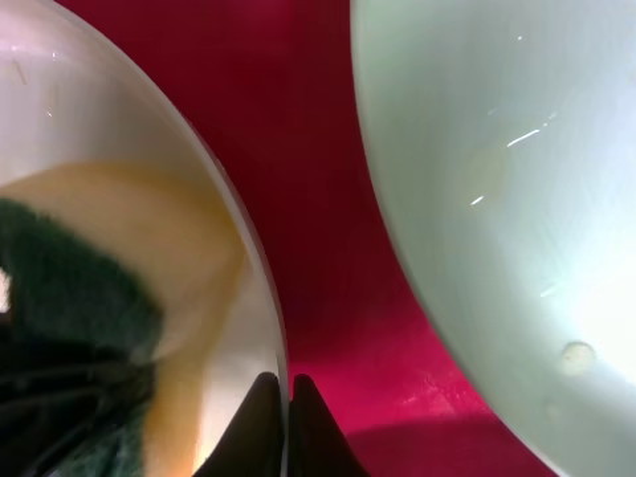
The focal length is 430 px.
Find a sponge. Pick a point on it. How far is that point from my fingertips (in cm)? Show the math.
Where the fingertips would meet: at (281, 394), depth ≈ 9.5 cm
Sponge: at (110, 243), depth ≈ 9.8 cm
Forward = object depth − fingertip depth = 9.8 − 9.5 = 0.3 cm
Right of the fingertips ≈ -3.9 cm
Down from the fingertips ≈ -3.3 cm
Straight-line distance = √(forward² + right² + down²) = √(0.3² + (-3.9)² + (-3.3)²) = 5.1 cm
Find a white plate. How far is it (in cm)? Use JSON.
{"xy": [4, 94], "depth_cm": 11.9}
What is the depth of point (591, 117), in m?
0.07
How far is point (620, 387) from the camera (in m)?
0.09
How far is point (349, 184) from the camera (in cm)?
9.8
